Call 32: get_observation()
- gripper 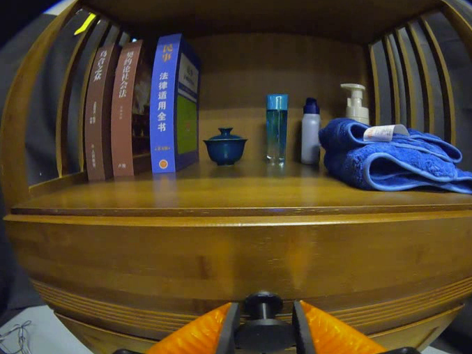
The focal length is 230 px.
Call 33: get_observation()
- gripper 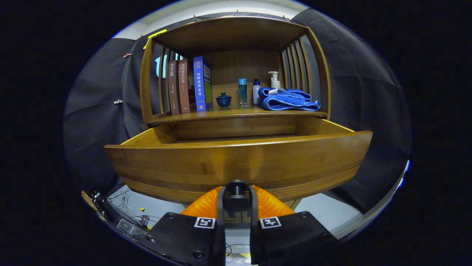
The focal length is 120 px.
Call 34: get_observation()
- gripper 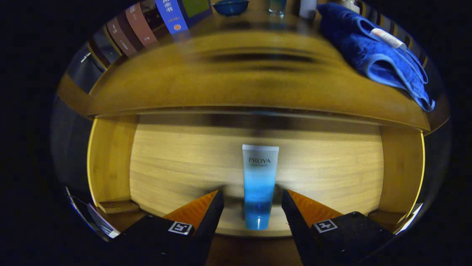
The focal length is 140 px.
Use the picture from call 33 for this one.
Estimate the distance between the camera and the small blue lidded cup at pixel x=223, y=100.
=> 18.7 inches
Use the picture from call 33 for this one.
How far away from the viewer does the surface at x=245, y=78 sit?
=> 18.0 inches
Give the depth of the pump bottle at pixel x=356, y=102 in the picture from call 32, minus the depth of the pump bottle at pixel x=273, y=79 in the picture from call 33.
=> -4.3 inches
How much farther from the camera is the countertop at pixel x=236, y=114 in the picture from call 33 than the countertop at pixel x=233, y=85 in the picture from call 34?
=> 7.5 inches
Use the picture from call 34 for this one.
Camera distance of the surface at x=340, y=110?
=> 2.9 inches
